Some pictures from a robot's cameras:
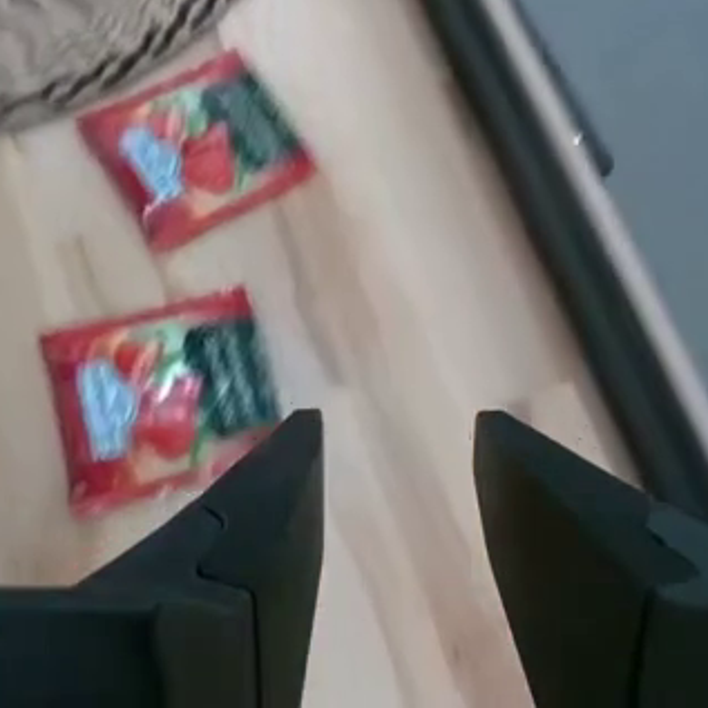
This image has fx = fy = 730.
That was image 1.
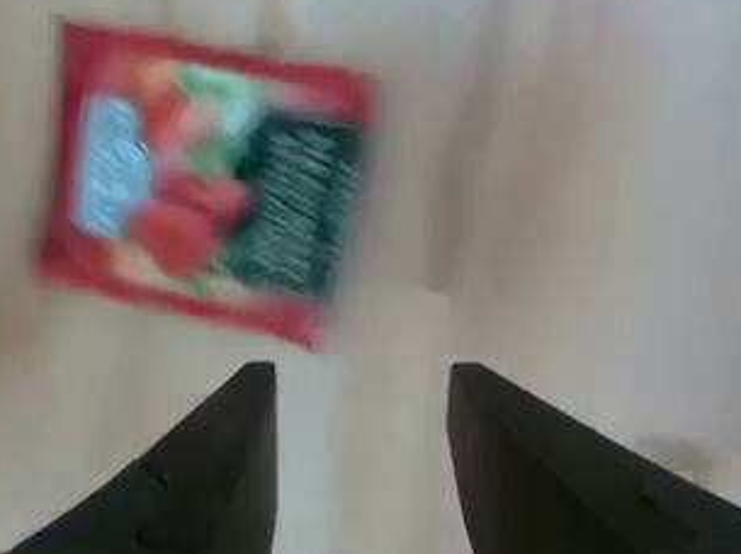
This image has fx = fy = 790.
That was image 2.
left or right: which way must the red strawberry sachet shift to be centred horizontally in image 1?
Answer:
right
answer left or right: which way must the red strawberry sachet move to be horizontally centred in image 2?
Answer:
right
